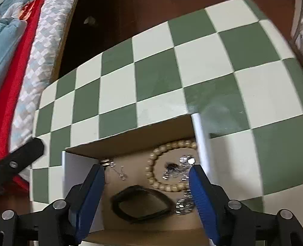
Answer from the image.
How far does the camera sit from the open cardboard box near column 141, row 236?
(A) 57.1 centimetres
(B) 32.4 centimetres
(C) 18.4 centimetres
Answer: C
quick check: point column 31, row 5 or point column 117, row 183 closer to cam?
(A) point column 117, row 183
(B) point column 31, row 5
Answer: A
Report the depth value at the green-and-white checkered table near column 207, row 67.
(A) 24.5 centimetres
(B) 34.6 centimetres
Answer: A
Give me the depth of point column 284, row 6.
(A) 38.0 centimetres
(B) 62.3 centimetres
Answer: B
Is the camera more than 20 centimetres away from point column 87, row 205?
(A) Yes
(B) No
Answer: B
Can you tell how far point column 50, row 158 is from the camera?
(A) 34.9 centimetres
(B) 23.8 centimetres
Answer: A
